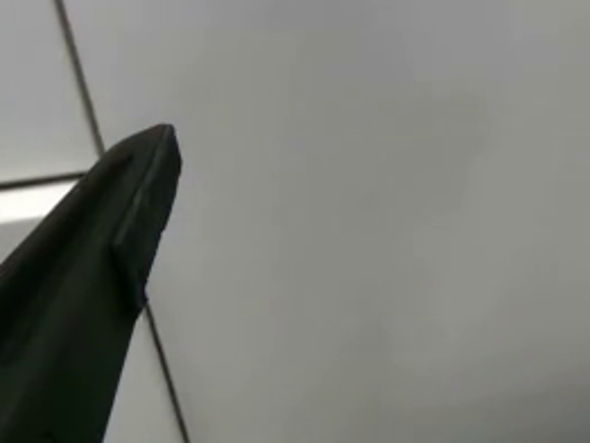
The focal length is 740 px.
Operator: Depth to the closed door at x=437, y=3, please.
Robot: 9.7 inches
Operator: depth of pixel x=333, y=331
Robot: 14.4 inches
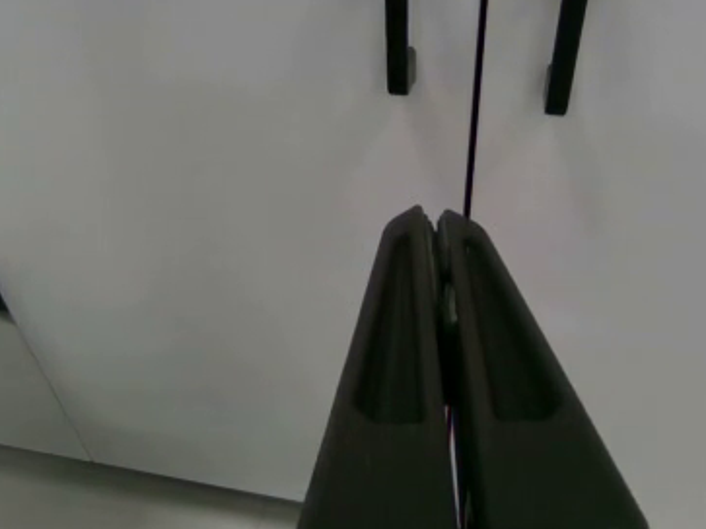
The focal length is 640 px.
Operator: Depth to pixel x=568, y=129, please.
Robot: 12.3 inches
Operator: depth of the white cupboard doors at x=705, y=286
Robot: 13.8 inches
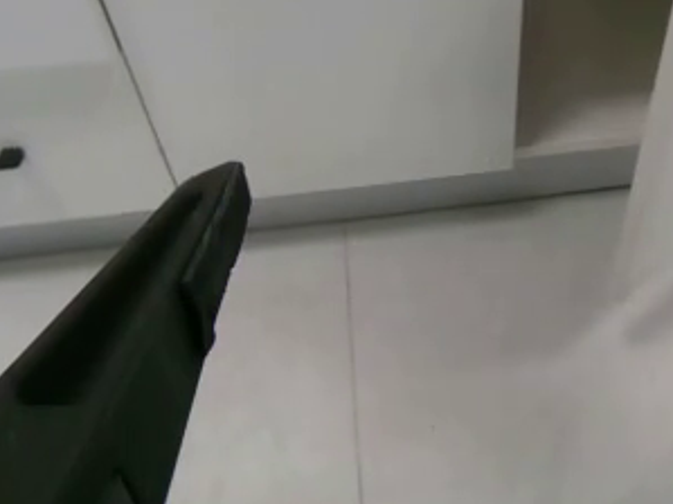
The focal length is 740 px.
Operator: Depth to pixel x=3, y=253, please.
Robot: 40.1 inches
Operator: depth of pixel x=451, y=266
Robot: 35.8 inches
